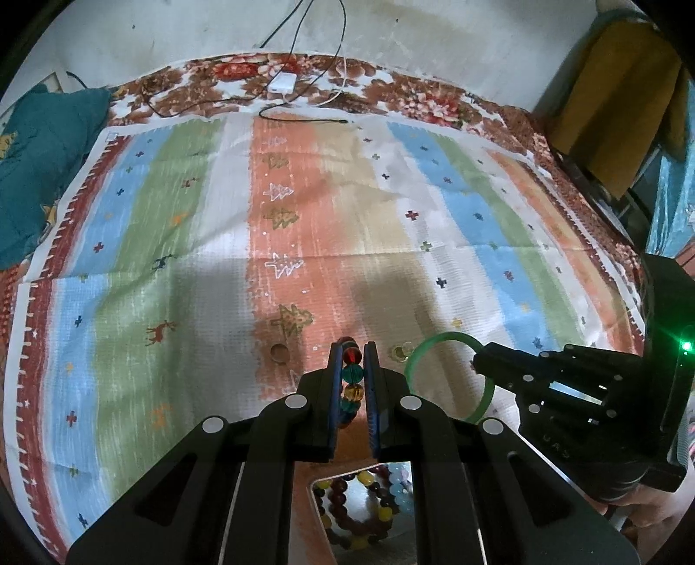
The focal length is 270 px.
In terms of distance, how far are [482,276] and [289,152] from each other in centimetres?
36.5

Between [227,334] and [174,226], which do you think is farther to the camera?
[174,226]

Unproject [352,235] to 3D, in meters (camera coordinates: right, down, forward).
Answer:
(0.001, -0.065, 0.334)

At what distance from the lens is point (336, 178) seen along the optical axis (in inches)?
15.56

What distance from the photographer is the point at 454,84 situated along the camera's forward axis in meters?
0.778

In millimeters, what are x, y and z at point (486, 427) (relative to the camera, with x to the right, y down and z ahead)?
(39, 40, 62)

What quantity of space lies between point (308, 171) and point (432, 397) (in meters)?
0.359

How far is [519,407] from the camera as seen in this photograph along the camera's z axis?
121 mm

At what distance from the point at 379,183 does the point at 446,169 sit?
7.62 inches

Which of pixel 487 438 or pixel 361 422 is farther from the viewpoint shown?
pixel 361 422

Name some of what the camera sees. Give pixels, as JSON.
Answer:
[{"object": "beaded bracelet", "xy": [351, 378]}]

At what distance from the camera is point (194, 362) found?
0.208 m

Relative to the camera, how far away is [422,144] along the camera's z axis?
541 millimetres

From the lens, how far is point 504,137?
760 millimetres

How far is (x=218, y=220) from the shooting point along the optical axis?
11.75 inches

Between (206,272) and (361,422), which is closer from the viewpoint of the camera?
(361,422)

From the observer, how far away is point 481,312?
31.6cm

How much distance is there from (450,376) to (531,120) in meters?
1.200
